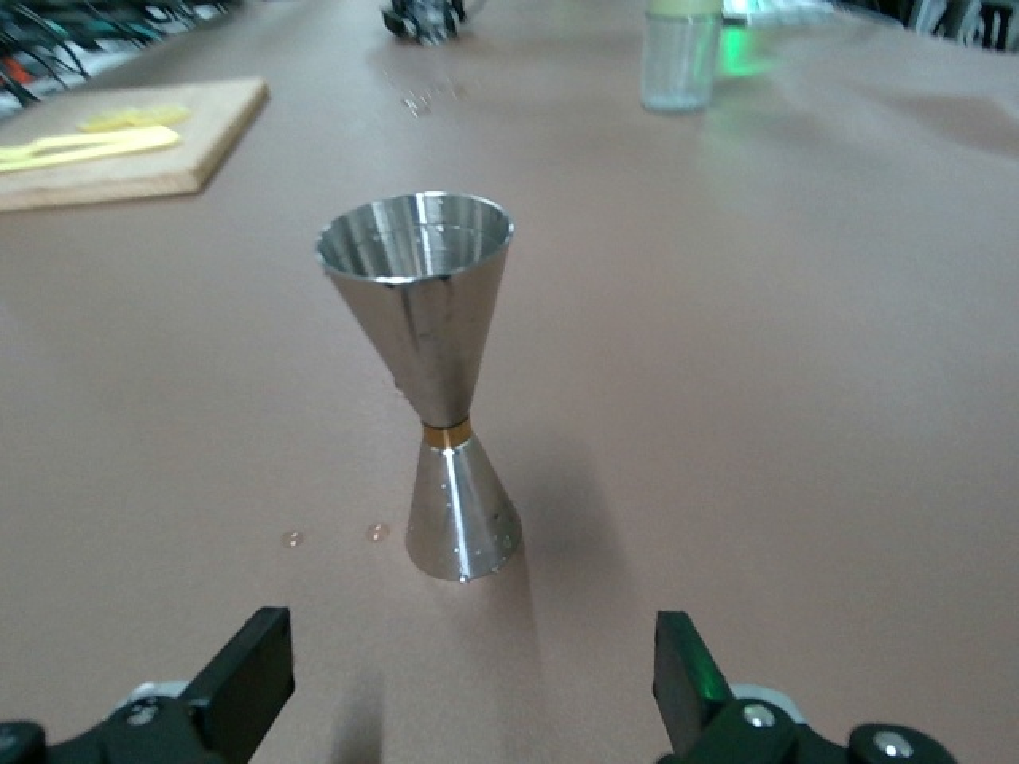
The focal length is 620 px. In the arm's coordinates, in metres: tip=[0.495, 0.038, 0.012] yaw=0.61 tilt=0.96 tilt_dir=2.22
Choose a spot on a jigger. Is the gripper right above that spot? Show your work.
Jigger: at (416, 261)
Where the gripper would land: (486, 668)
Error right in the image ≈ -0.011 m
Error up in the image ≈ 0.065 m
Image right, in the arm's axes = (cos(yaw), sin(yaw)) = (cos(0.61), sin(0.61)) = (0.820, 0.573)
Image up, in the arm's axes = (-sin(yaw), cos(yaw)) = (-0.573, 0.820)
Move = error right · image right + error up · image up = -0.011 · (0.820, 0.573) + 0.065 · (-0.573, 0.820) = (-0.046, 0.047) m
Target = tip + move = (0.495, 0.038) + (-0.046, 0.047) = (0.449, 0.085) m
Length of the move = √((-0.046)² + 0.047²) = 0.066 m
Lined up (within 0.02 m)? 0.066 ≥ 0.02, so no
